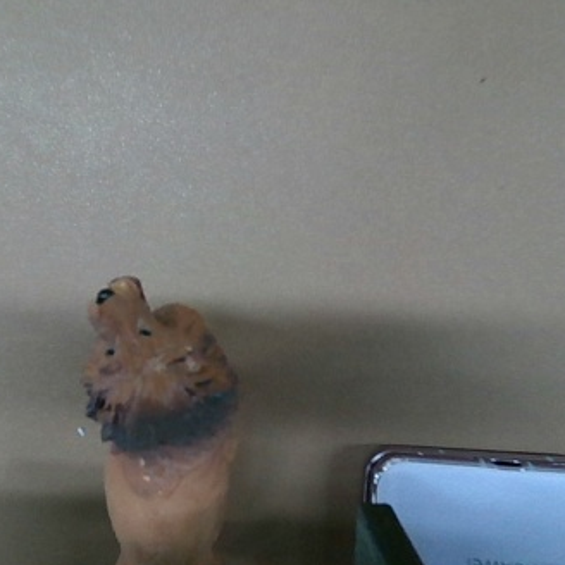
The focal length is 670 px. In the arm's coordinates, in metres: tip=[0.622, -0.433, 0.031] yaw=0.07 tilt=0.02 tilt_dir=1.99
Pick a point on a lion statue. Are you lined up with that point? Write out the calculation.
Lion statue: at (164, 474)
Spot straight below the gripper: (161, 518)
Error right in the image ≈ 0.002 m
Error up in the image ≈ 0.018 m
Image right, in the arm's axes = (cos(yaw), sin(yaw)) = (cos(0.07), sin(0.07)) = (0.998, 0.070)
Image up, in the arm's axes = (-sin(yaw), cos(yaw)) = (-0.070, 0.998)
Move = error right × image right + error up × image up = 0.002 × (0.998, 0.070) + 0.018 × (-0.070, 0.998) = (0.001, 0.018) m
New position = tip + move = (0.622, -0.433) + (0.001, 0.018) = (0.623, -0.415) m
Distance to move = √(0.001² + 0.018²) = 0.018 m
Lined up (within 0.02 m)? 0.018 < 0.02, so yes
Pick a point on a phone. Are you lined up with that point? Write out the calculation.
Phone: at (519, 545)
Spot straight below the gripper: (161, 518)
Error right in the image ≈ 0.100 m
Error up in the image ≈ -0.021 m
Image right, in the arm's axes = (cos(yaw), sin(yaw)) = (cos(0.07), sin(0.07)) = (0.998, 0.070)
Image up, in the arm's axes = (-sin(yaw), cos(yaw)) = (-0.070, 0.998)
Move = error right × image right + error up × image up = 0.100 × (0.998, 0.070) + (-0.021) × (-0.070, 0.998) = (0.101, -0.014) m
New position = tip + move = (0.622, -0.433) + (0.101, -0.014) = (0.723, -0.447) m
Distance to move = √(0.101² + (-0.014)²) = 0.102 m
Lined up (within 0.02 m)? 0.102 ≥ 0.02, so no
